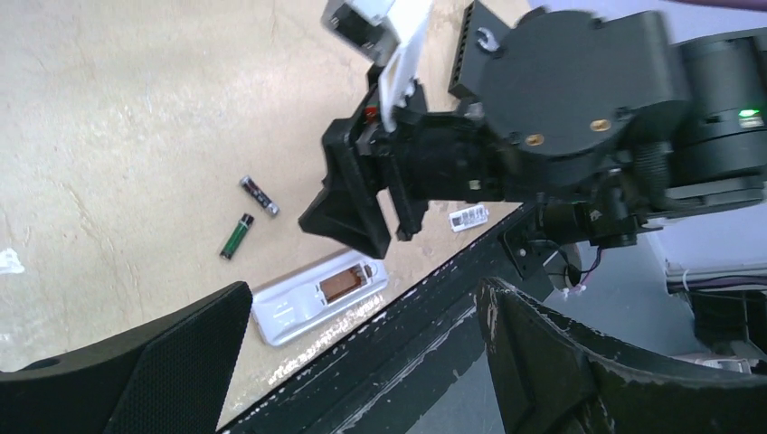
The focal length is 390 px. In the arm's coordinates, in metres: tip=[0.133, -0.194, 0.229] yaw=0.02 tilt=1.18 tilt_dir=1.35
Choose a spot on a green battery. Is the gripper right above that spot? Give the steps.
Green battery: pixel (243, 225)
Where the gripper would land: (248, 309)
Offset right in the image ≈ -0.013 m
Offset up in the image ≈ 0.069 m
Image right, in the arm's axes = (cos(yaw), sin(yaw)) = (cos(0.02), sin(0.02)) = (1.000, 0.020)
Image up, in the arm's axes = (-sin(yaw), cos(yaw)) = (-0.020, 1.000)
Move = offset right × image right + offset up × image up = -0.013 × (1.000, 0.020) + 0.069 × (-0.020, 1.000) = (-0.014, 0.069) m
Goal = tip + move = (0.133, -0.194) + (-0.014, 0.069) = (0.119, -0.125) m
Distance to move = √((-0.014)² + 0.069²) = 0.070 m
Lined up (within 0.02 m)? 0.070 ≥ 0.02, so no
